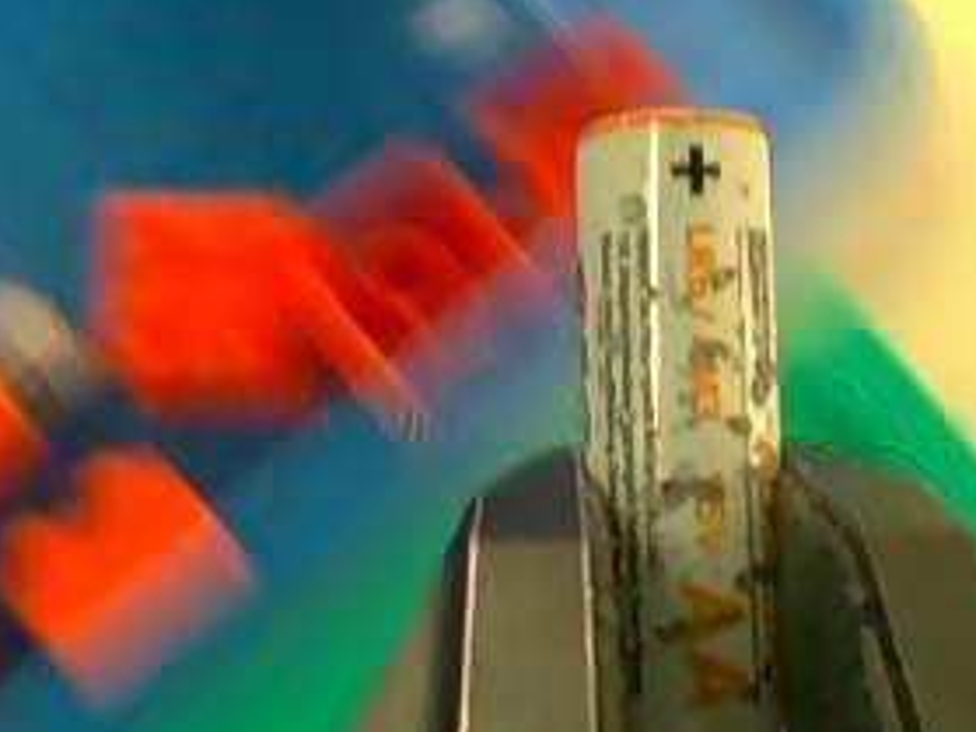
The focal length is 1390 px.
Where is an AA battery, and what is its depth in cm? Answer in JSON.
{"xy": [680, 467], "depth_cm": 9.2}
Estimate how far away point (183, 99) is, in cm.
22.0
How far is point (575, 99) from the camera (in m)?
0.22
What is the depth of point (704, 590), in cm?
9.1
